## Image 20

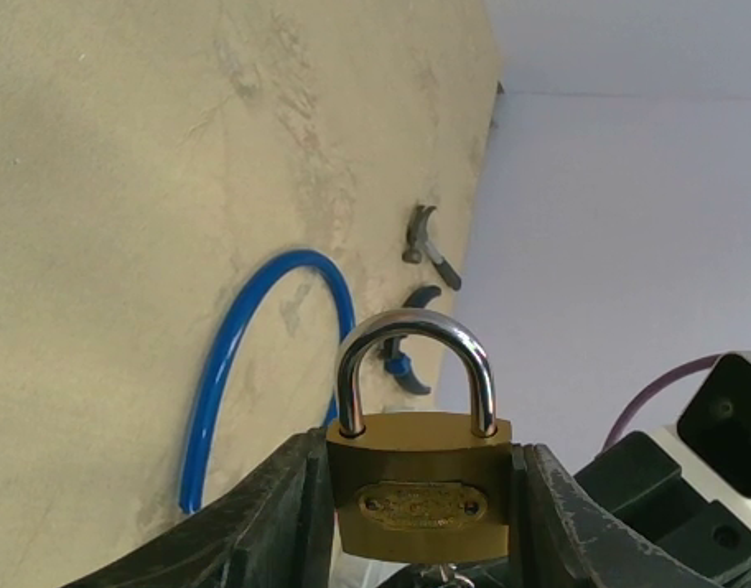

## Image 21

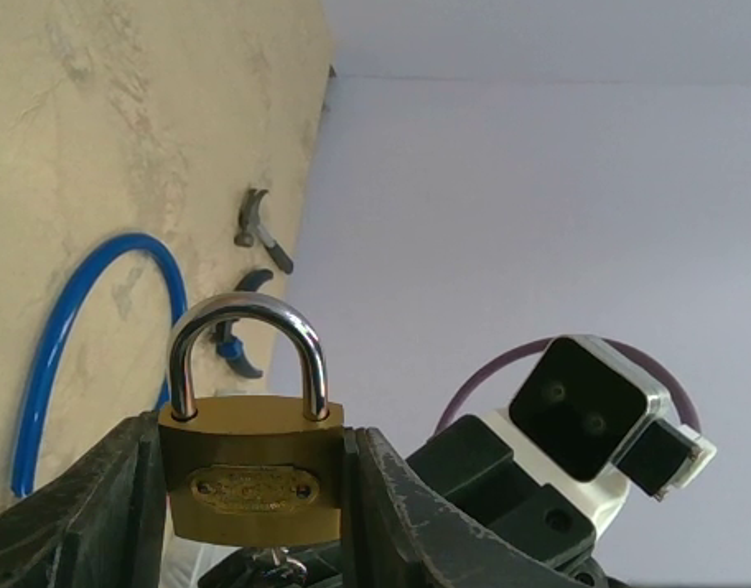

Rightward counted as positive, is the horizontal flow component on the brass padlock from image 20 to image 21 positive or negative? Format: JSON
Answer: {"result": "negative"}
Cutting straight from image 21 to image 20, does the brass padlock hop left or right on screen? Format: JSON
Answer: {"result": "right"}
